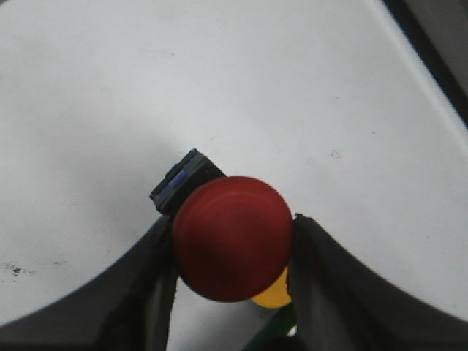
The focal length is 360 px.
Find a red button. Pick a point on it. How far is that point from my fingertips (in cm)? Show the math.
Where the fingertips would meet: at (233, 263), depth ≈ 11.6 cm
Red button: at (232, 229), depth ≈ 10.8 cm
Ahead = object depth − fingertip depth = 10.8 − 11.6 = -0.8 cm
Right of the fingertips ≈ 0.0 cm
Down from the fingertips ≈ -1.2 cm
Straight-line distance = √(ahead² + right² + down²) = √((-0.8)² + 0.0² + (-1.2)²) = 1.4 cm
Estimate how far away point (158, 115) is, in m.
0.267
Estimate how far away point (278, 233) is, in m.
0.111
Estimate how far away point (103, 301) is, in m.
0.065
